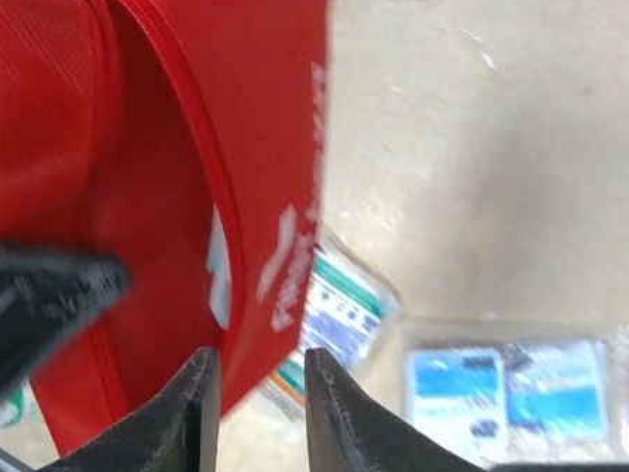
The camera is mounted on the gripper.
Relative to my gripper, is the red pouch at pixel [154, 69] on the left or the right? That's left.
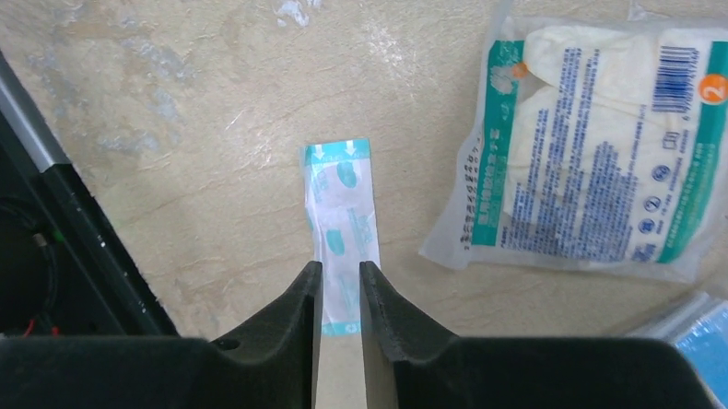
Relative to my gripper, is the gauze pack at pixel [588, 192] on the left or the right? That's right.
